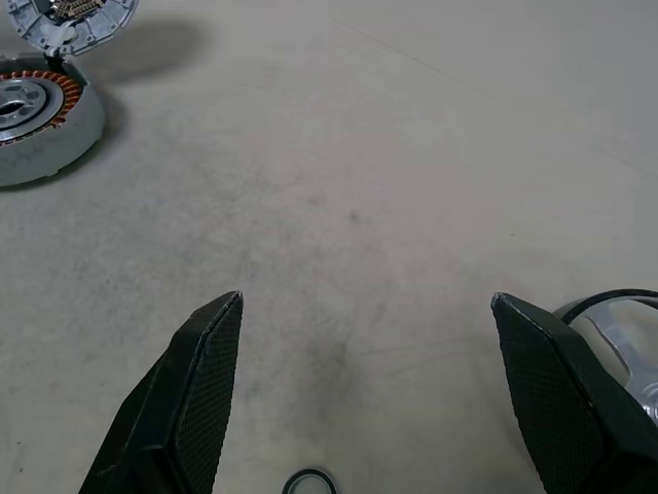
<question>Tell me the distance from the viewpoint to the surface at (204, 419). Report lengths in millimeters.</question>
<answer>About 73 millimeters.</answer>
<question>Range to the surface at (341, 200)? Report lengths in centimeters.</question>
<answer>Close to 18.6 centimeters.</answer>
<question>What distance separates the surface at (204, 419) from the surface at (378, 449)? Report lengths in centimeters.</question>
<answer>~7.1 centimeters</answer>
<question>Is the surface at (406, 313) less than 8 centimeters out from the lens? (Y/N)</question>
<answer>N</answer>
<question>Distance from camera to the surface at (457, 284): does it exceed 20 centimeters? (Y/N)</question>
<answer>N</answer>
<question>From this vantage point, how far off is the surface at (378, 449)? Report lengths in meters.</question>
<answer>Around 0.125 meters.</answer>
